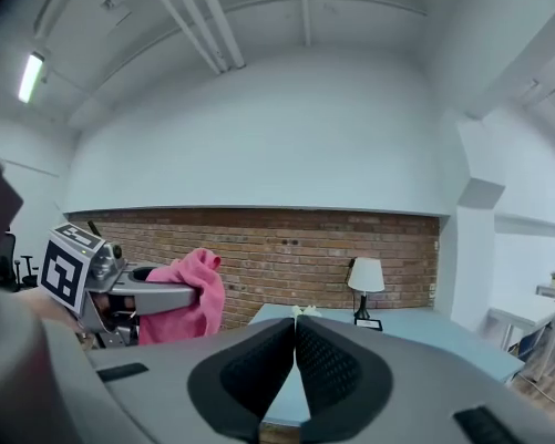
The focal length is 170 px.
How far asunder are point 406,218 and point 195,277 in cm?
125.0

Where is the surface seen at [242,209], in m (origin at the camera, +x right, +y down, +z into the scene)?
(-0.257, -0.089, 1.209)

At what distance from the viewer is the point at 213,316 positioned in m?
0.19

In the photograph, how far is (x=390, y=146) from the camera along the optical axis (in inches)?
35.61

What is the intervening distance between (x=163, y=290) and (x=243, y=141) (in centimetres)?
115.5

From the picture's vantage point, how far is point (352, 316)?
859 millimetres

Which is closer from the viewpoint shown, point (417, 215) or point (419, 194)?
point (419, 194)

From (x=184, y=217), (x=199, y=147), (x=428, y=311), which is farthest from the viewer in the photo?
(x=184, y=217)

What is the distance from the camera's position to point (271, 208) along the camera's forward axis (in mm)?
1162

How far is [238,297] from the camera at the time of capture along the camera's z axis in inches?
44.65

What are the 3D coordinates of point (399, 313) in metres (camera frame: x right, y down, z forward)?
(0.761, 0.586, 0.803)

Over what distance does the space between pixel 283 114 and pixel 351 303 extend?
1.40 meters

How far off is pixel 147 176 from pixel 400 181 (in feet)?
6.44

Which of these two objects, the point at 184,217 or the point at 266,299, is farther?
the point at 184,217

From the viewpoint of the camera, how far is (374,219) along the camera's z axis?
1.00 meters

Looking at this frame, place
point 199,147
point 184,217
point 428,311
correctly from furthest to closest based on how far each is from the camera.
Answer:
1. point 184,217
2. point 199,147
3. point 428,311

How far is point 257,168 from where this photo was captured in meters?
1.07

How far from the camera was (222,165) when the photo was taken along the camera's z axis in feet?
3.70

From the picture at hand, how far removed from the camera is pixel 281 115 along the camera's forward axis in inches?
42.53

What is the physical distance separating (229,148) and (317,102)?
27.85 inches

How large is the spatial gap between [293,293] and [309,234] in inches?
16.58

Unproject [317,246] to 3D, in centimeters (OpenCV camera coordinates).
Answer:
(26.2, 16.1, 106.8)

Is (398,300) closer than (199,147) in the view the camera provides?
Yes
